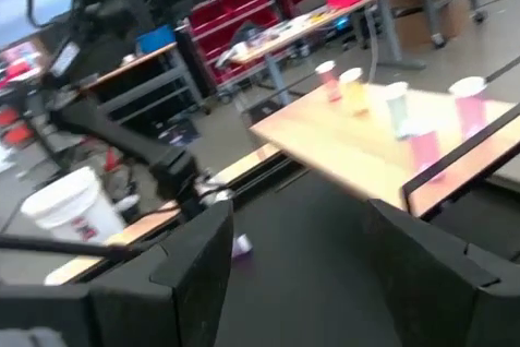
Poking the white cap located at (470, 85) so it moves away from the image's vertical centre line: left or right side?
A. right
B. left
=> B
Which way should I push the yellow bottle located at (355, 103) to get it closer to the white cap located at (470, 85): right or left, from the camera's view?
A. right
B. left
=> A
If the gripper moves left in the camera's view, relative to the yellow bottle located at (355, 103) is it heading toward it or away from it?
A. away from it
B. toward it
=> A
